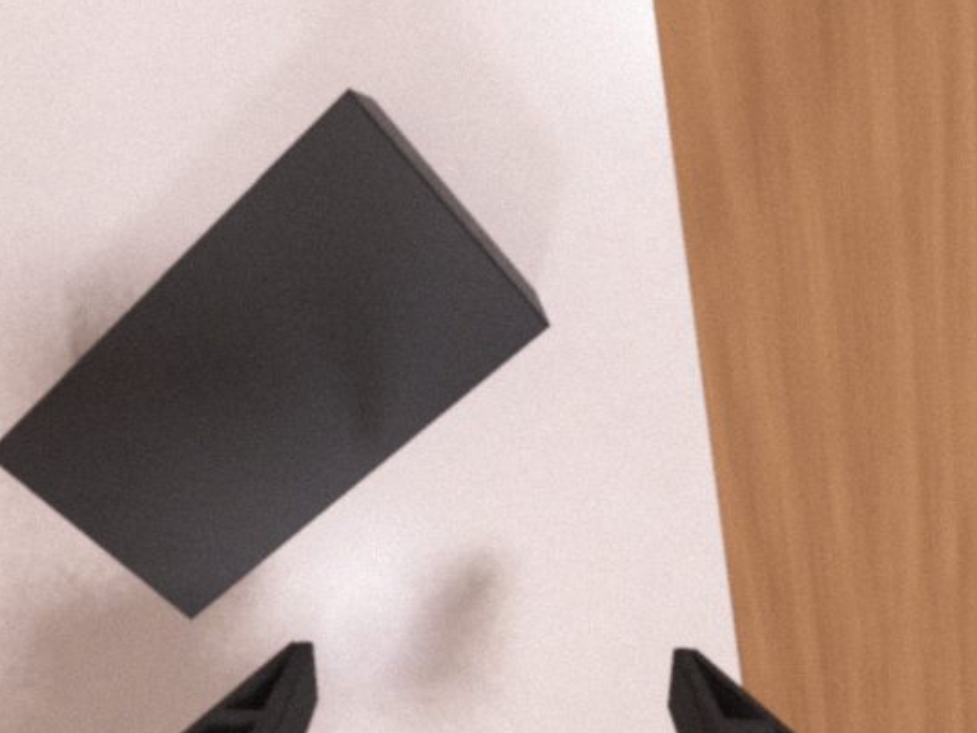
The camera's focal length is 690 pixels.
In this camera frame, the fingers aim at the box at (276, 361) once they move up.
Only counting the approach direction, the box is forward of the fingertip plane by 35 mm.
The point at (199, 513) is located 75 mm from the end effector's fingertips.
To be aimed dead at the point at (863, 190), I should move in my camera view up.
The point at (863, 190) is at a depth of 161 mm.
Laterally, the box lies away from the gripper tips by 44 mm to the left.
